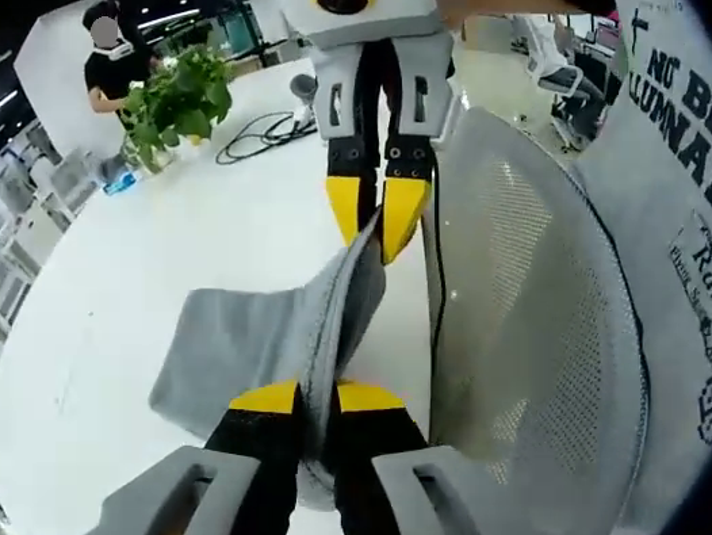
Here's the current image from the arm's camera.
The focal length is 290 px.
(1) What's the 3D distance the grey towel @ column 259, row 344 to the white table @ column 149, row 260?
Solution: 32.3 cm
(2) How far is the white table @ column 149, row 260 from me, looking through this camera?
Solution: 43.8 cm
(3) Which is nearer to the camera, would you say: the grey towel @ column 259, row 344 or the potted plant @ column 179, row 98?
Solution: The grey towel
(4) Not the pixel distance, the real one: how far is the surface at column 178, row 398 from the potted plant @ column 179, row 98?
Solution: 65.2 cm
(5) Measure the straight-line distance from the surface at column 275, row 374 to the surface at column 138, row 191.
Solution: 74.7 cm
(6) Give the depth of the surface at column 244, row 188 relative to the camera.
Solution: 51.9 cm
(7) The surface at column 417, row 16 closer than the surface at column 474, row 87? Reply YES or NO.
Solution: YES
